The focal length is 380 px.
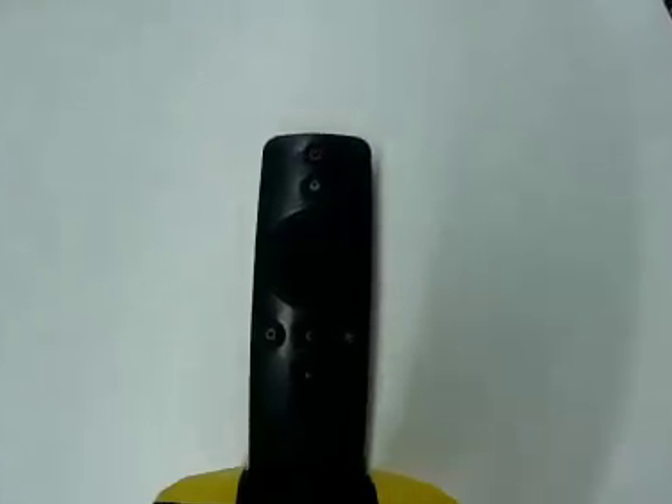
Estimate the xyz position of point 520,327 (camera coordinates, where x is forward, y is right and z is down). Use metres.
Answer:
(0.128, 0.070, 0.027)

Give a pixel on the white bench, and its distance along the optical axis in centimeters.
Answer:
(77, 183), 13.7 centimeters

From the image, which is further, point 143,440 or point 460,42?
point 460,42

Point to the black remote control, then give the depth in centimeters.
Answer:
[311,344], 10.7 centimeters

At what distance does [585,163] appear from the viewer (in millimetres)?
142

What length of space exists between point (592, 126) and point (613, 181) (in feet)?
0.094

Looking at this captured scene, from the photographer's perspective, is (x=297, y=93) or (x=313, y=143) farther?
(x=297, y=93)

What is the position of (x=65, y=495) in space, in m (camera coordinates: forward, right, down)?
(0.110, -0.121, 0.108)

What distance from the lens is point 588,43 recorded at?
15.7 cm

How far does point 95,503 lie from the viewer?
0.110m

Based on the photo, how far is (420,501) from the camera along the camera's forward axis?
75 millimetres

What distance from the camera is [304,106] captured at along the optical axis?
5.64 inches

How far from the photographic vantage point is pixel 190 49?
15.0 centimetres

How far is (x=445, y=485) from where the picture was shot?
11.6cm

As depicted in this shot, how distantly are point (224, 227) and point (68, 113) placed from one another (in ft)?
0.364

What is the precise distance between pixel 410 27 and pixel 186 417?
19.1cm

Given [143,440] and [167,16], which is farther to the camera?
[167,16]

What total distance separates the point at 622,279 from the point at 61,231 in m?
0.247

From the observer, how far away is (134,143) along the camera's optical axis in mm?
140
